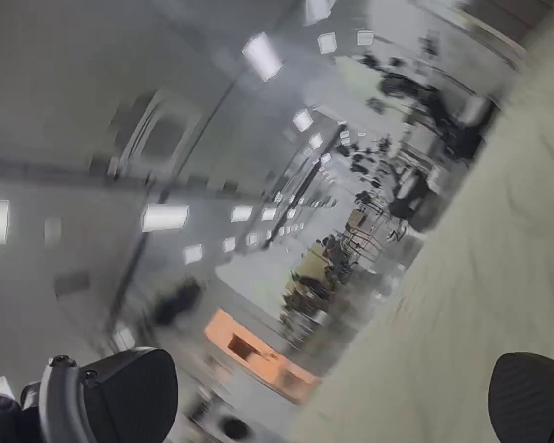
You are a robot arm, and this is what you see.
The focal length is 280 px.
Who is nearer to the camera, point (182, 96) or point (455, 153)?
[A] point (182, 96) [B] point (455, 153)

[B]

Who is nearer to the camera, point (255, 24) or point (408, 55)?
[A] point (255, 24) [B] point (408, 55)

[B]

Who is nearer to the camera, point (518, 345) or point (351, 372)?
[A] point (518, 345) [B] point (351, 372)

[A]

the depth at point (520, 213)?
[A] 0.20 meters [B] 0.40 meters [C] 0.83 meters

[B]

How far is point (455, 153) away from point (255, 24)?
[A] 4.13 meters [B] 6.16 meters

[B]

